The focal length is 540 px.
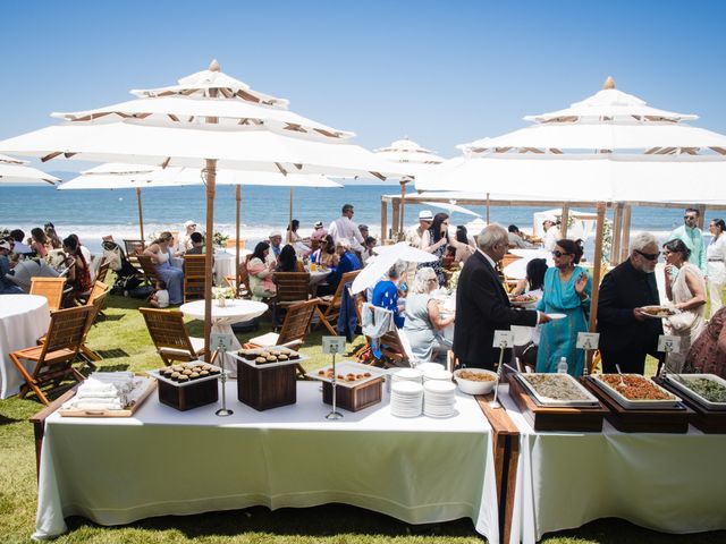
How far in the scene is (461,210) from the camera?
11.3 metres

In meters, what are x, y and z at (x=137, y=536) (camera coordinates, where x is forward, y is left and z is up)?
(3.33, 1.38, -1.62)

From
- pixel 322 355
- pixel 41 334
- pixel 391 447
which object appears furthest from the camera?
pixel 322 355

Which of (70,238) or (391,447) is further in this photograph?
(70,238)

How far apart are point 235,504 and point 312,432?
74cm

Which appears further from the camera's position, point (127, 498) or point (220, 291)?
point (220, 291)

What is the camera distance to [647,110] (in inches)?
156

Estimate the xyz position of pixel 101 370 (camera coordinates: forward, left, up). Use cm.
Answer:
(668, 321, -120)

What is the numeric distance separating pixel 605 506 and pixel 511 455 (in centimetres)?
75

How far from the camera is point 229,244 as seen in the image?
14.8 metres

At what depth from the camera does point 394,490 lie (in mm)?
3381

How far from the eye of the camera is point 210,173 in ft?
13.5

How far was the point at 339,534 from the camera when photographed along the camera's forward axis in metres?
3.40

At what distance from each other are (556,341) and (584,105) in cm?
195

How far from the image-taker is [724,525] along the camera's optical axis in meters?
3.37

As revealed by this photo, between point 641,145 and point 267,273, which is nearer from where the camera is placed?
point 641,145

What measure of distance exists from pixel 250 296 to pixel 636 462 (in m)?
7.50

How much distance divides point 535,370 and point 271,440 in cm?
300

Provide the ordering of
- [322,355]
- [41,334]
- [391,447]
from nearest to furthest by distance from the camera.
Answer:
[391,447]
[41,334]
[322,355]

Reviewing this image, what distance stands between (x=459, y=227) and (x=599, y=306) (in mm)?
5985

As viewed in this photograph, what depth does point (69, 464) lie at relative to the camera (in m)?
3.34

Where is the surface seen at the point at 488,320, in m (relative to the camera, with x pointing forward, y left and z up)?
(3.96, -0.91, -0.35)

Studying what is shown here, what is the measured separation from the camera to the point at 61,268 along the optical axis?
9.09m
